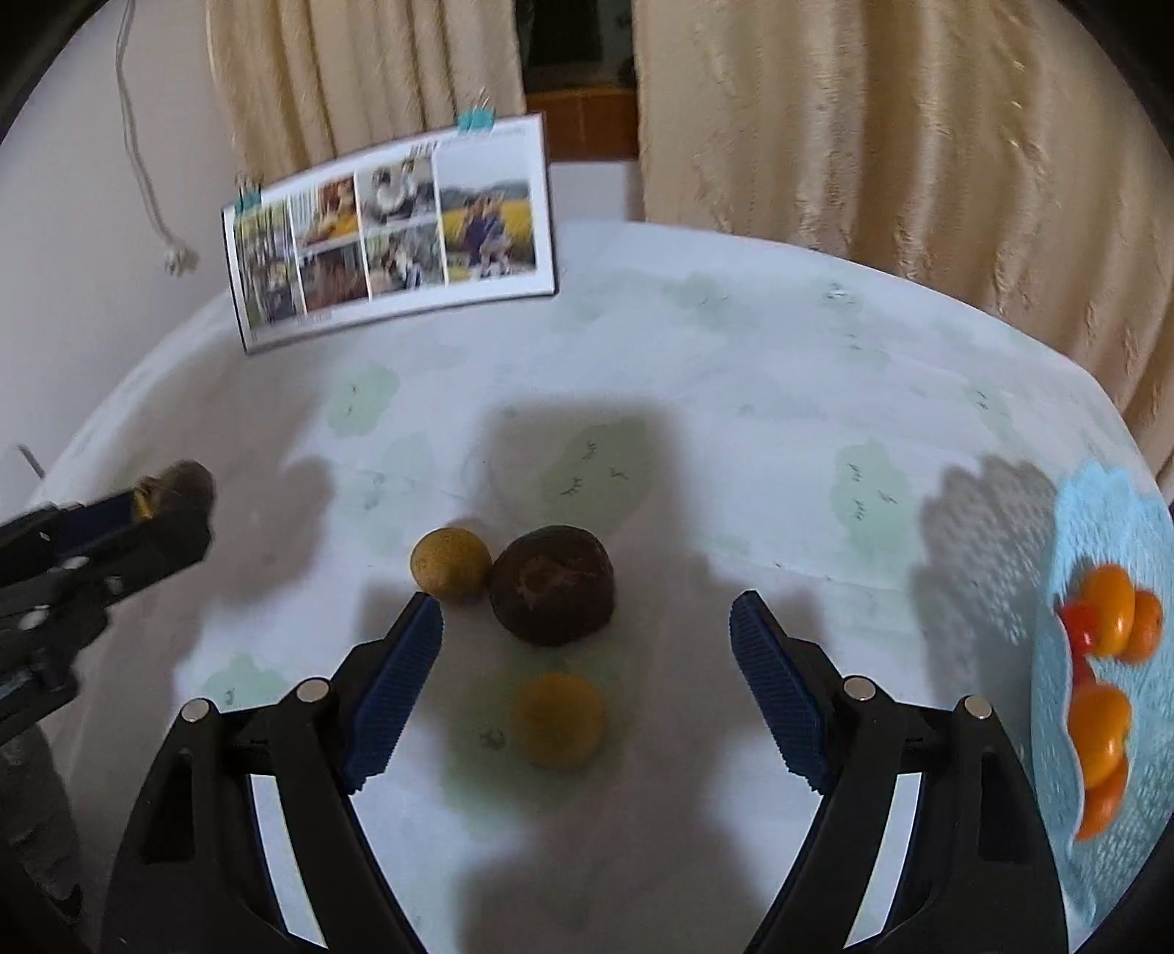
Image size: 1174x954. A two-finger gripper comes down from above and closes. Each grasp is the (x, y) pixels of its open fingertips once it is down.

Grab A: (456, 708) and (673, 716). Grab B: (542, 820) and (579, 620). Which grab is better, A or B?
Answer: A

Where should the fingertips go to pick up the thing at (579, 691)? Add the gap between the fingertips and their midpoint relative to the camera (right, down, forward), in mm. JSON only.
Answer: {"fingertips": [[487, 759], [632, 683]], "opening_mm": 49, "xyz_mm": [-6, 70, 118]}

